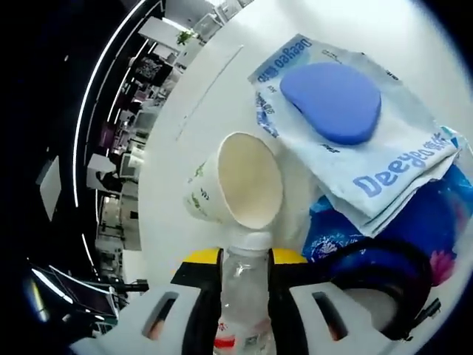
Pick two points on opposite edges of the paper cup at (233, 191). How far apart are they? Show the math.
Actual span ≈ 6.8 cm
Endpoints: (228, 223), (245, 133)
Span in pixels = √((245 − 228)² + (223 − 133)²) = 92 px
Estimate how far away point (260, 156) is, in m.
0.124
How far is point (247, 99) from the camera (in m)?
0.201
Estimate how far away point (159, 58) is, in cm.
165.7
